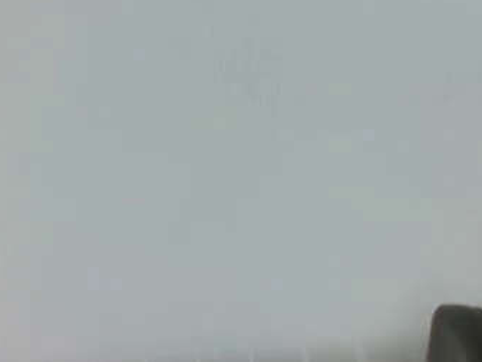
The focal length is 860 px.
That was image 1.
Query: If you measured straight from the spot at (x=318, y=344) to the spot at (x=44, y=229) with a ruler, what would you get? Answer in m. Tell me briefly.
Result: Looks like 0.255 m.
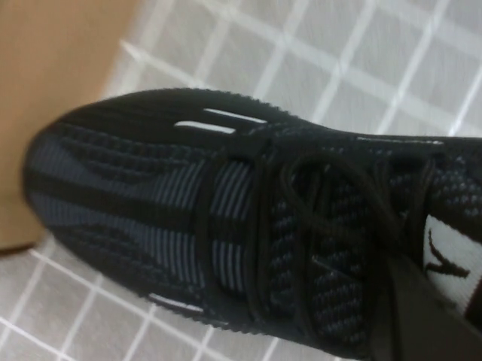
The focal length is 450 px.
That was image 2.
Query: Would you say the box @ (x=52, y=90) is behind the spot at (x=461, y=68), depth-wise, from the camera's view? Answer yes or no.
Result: No
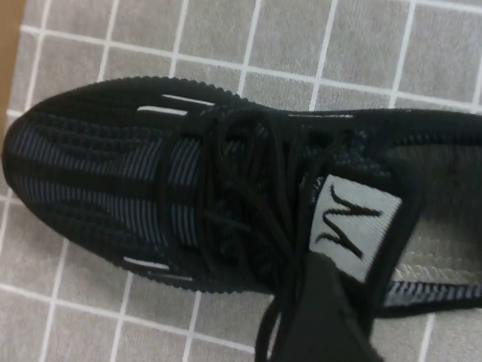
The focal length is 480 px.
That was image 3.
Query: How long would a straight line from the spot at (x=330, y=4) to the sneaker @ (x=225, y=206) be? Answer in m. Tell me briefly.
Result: The distance is about 0.137 m.
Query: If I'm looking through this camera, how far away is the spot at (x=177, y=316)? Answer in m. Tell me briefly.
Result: About 0.256 m from the camera.
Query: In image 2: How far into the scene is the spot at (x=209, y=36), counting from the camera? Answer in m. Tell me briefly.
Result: That's 0.294 m.
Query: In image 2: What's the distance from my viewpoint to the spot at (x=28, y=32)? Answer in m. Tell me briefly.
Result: Its depth is about 0.196 m.
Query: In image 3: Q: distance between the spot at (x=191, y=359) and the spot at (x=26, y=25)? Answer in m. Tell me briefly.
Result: Straight line: 0.210 m.
